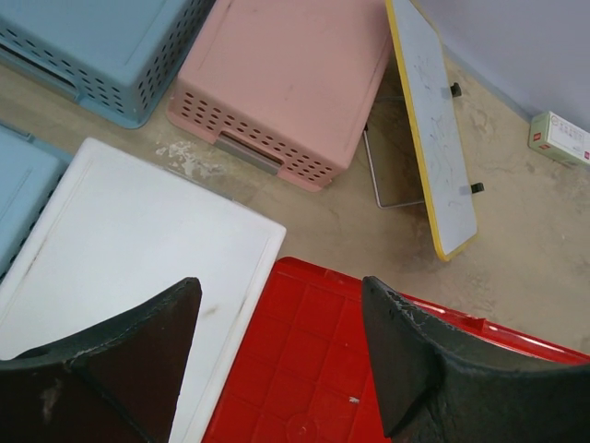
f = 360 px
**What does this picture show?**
A gripper with two black fingers is above a floor holding several coloured plastic baskets, a white panel, a yellow-edged board and a small box.

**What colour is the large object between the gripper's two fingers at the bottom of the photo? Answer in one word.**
Red

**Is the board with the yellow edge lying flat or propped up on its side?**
It is propped up on its side.

**For this image, determine the depth of the surface at (297,297). Use centimetres.**
34.2 cm

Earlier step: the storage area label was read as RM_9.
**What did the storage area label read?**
The storage area label read RM_9.

